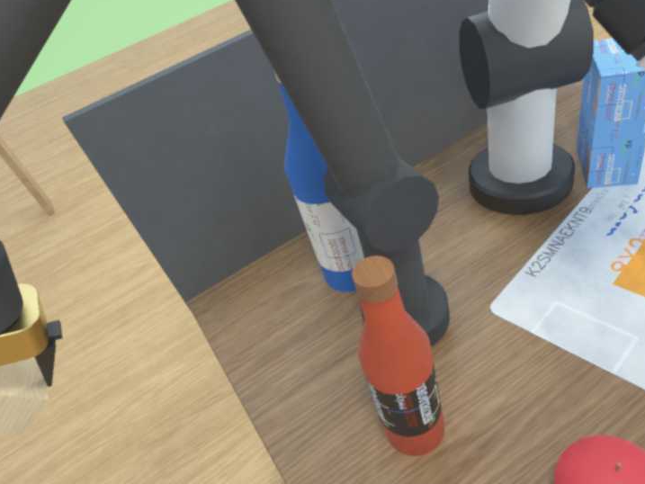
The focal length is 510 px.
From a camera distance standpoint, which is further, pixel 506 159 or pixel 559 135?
pixel 559 135

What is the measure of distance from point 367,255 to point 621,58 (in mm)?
393

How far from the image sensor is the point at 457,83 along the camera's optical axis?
978mm

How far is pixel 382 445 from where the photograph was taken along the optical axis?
0.502 m

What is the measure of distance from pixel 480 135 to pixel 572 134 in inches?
5.42

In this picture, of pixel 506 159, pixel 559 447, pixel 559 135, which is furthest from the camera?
pixel 559 135

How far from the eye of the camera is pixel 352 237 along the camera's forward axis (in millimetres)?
604

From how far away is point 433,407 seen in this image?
17.53 inches

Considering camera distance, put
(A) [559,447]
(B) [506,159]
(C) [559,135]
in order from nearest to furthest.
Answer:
(A) [559,447]
(B) [506,159]
(C) [559,135]

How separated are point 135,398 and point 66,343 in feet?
1.468

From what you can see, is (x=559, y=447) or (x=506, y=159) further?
(x=506, y=159)

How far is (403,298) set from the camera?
0.536m

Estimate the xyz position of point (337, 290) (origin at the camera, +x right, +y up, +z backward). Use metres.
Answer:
(0.020, -0.064, -0.668)

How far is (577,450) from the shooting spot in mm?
393

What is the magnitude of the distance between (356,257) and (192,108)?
1.099 feet

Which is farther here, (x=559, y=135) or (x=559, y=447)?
(x=559, y=135)

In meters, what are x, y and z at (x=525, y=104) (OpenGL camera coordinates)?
(0.242, 0.163, -0.604)

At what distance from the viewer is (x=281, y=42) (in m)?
0.342

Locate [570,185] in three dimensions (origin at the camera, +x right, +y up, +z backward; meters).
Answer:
(0.333, 0.075, -0.678)

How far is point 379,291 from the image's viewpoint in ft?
1.147

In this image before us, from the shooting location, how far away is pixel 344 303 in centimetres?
65.0

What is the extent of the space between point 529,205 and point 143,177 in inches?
21.54

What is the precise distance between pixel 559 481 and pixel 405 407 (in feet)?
0.424
